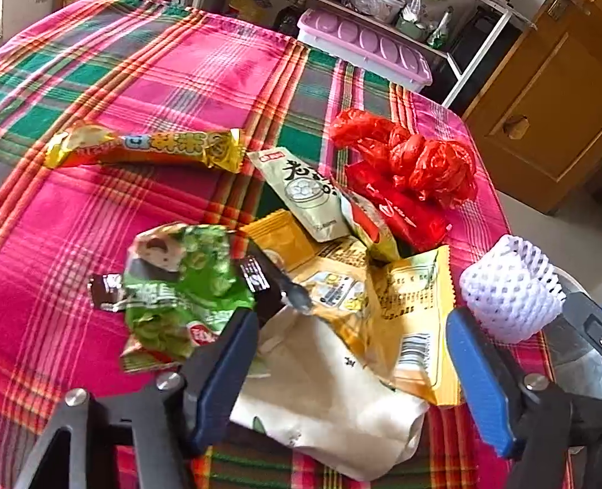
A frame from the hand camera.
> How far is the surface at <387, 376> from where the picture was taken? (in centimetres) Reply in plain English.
From where the picture was taken, the surface at <387, 376> is about 13.4 centimetres away.
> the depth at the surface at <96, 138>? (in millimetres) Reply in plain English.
The camera is separated from the surface at <96, 138> by 173 millimetres.
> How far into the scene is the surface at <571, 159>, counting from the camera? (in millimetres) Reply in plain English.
In this image, the depth of the surface at <571, 159> is roughly 1207 millimetres.
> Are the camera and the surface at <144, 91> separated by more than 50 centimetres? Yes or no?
No
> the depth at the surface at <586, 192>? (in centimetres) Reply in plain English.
The estimated depth of the surface at <586, 192> from the camera is 206.6 centimetres.
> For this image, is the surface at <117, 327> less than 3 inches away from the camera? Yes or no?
No
